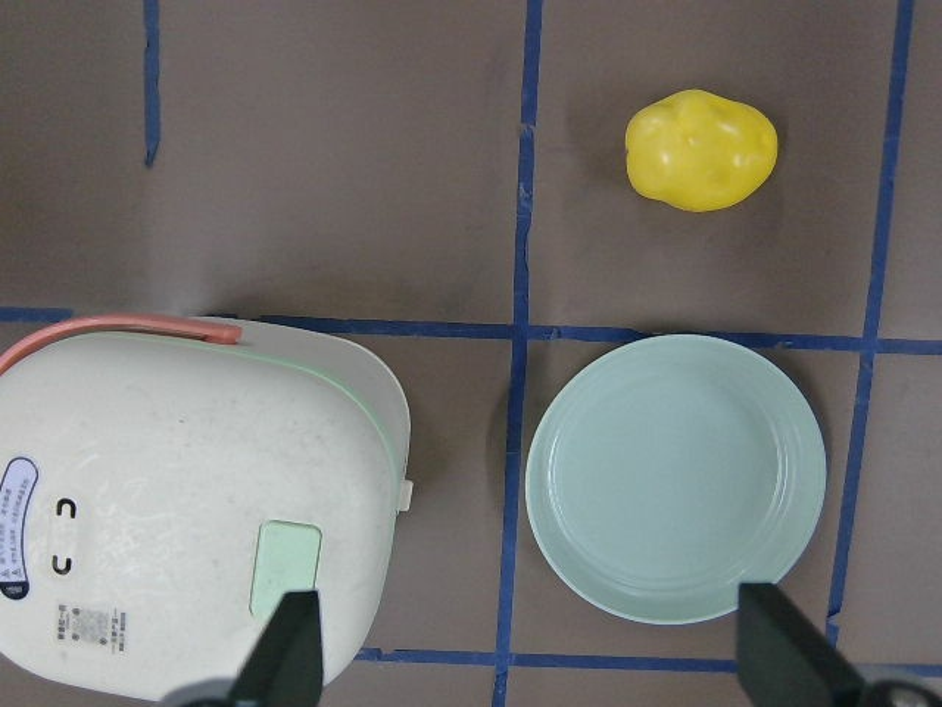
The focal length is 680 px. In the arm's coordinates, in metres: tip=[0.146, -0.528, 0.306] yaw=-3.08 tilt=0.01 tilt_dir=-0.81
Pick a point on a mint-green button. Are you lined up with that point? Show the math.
Mint-green button: at (289, 545)
Going straight down, the gripper lands at: (496, 399)
Error right in the picture ≈ -0.092 m
Error up in the picture ≈ -0.032 m
Picture right, in the arm's axes = (cos(yaw), sin(yaw)) = (cos(-3.08), sin(-3.08)) = (-0.998, -0.062)
Picture up, in the arm's axes = (-sin(yaw), cos(yaw)) = (0.062, -0.998)
Move = error right * picture right + error up * picture up = -0.092 * (-0.998, -0.062) + (-0.032) * (0.062, -0.998) = (0.090, 0.038) m
New position = tip + move = (0.146, -0.528) + (0.090, 0.038) = (0.236, -0.490) m
Distance to move = sqrt(0.090^2 + 0.038^2) = 0.098 m
Lined up (within 0.02 m)? 0.098 >= 0.02, so no
